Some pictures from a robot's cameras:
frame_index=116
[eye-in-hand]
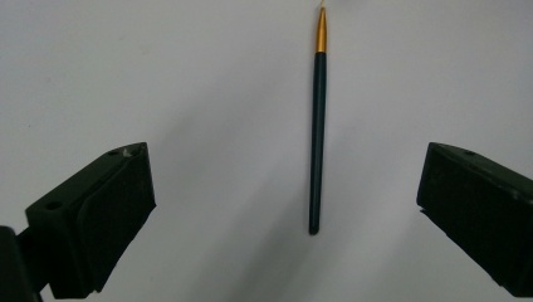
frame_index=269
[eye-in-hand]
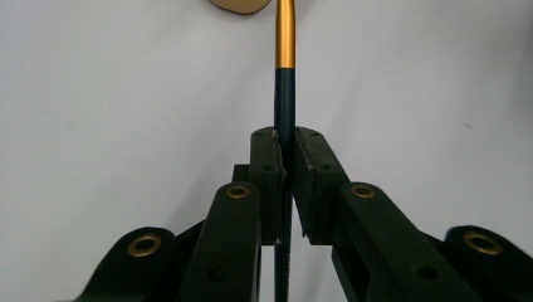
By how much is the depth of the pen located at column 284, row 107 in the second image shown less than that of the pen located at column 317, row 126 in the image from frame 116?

70 mm

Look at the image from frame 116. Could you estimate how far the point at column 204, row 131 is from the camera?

163 mm

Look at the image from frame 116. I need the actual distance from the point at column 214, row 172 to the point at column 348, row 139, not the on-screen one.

81 mm

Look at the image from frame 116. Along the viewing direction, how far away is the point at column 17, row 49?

181 mm

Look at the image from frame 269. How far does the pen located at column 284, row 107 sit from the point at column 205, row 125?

105 mm

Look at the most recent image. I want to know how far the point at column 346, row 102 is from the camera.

196 mm

